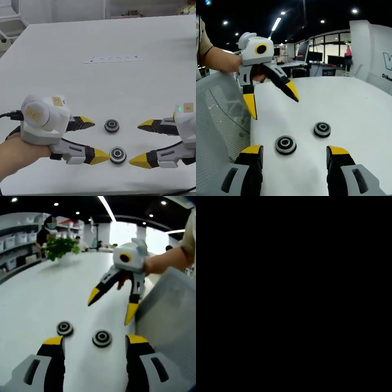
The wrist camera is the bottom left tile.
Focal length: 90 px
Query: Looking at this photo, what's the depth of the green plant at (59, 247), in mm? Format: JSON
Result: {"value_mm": 608}
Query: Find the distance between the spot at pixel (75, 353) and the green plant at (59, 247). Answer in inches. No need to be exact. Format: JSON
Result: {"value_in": 29}
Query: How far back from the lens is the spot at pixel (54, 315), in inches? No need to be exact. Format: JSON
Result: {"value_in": 10}
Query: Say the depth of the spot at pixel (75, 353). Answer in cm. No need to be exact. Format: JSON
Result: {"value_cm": 15}
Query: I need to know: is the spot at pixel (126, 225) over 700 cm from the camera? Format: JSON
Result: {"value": false}
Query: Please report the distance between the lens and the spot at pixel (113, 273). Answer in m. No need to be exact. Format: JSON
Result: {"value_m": 0.22}
